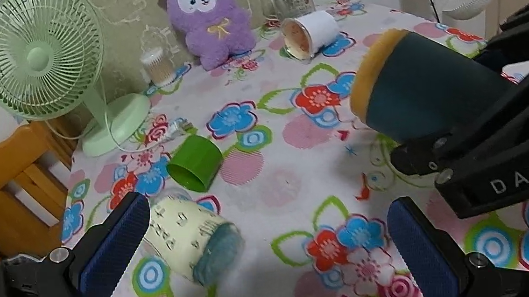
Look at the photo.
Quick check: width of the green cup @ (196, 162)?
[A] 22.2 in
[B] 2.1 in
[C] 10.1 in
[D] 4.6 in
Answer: B
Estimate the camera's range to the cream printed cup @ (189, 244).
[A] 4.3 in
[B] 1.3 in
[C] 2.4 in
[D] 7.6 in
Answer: D
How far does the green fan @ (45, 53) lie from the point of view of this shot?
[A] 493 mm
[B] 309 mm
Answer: B
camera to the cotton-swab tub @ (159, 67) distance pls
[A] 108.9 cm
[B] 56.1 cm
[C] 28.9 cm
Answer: B
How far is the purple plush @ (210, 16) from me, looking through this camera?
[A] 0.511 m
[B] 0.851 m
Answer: A
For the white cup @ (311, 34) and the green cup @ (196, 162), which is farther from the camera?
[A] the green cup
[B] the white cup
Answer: B
